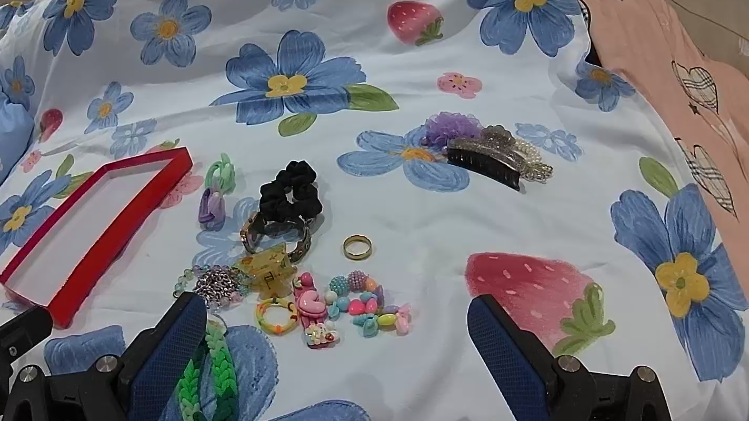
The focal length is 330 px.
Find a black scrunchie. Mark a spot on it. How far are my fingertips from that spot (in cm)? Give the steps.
Where the fingertips would meet: at (337, 292), depth ≈ 12.9 cm
Black scrunchie: at (297, 177), depth ≈ 31.4 cm
Forward = object depth − fingertip depth = 31.4 − 12.9 = 18.5 cm
Right of the fingertips ≈ -3.8 cm
Down from the fingertips ≈ -6.1 cm
Total distance = √(forward² + right² + down²) = √(18.5² + (-3.8)² + (-6.1)²) = 19.8 cm
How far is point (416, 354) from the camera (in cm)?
17.5
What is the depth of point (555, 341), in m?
0.158
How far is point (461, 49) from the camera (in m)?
0.547
